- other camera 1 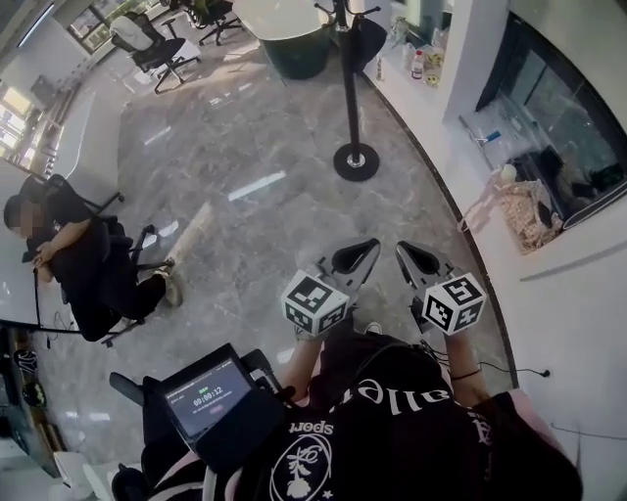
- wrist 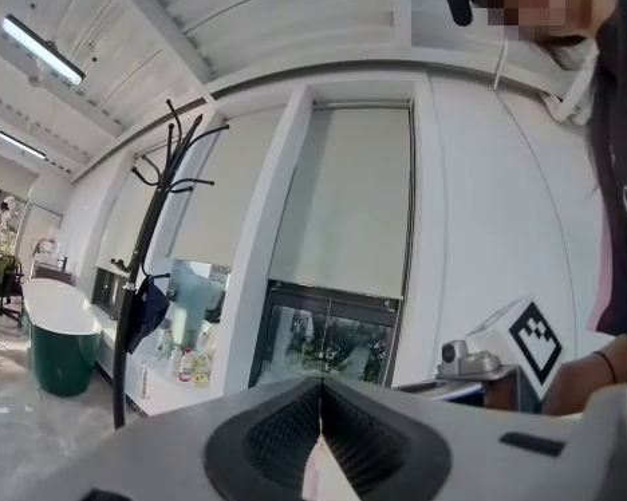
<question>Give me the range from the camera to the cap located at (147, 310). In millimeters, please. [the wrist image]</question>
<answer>The camera is 600 mm from the cap located at (147, 310).</answer>
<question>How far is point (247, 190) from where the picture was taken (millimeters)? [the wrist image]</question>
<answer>Approximately 1349 mm.</answer>
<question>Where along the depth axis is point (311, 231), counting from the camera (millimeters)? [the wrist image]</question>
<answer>1186 mm from the camera.</answer>
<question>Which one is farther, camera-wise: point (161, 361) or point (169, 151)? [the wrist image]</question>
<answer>Point (161, 361) is farther.</answer>
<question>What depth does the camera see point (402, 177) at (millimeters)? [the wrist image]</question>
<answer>I'd say 1144 mm.</answer>
